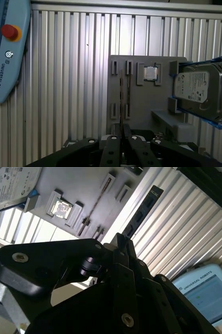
- distance camera to the ram at column 143, row 211: 0.14 m
- deeper object, the point at column 130, row 216 vs the point at column 54, row 246: The point at column 130, row 216
- range the point at column 27, row 264 to the ram at column 143, row 211: 0.11 m
